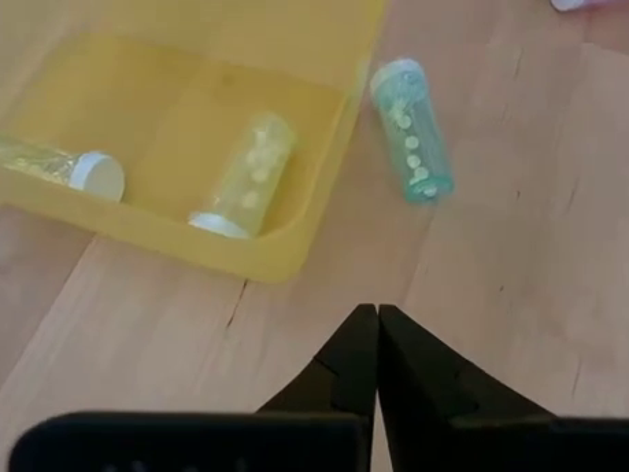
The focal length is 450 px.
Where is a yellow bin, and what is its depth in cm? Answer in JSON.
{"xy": [137, 80], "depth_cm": 23.7}
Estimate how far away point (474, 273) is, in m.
0.199
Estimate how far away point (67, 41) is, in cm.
24.6
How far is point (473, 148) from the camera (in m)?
0.223
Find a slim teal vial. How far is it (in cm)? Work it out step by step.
Position in the image: (400, 87)
Edge pixels: (392, 62), (430, 199)
Apparent size = √((430 - 392)² + (199 - 62)²) = 142 px
True size ≈ 6.9 cm
Depth = focal length × true size / apparent size = 450 × 6.9 / 142 = 21.9 cm
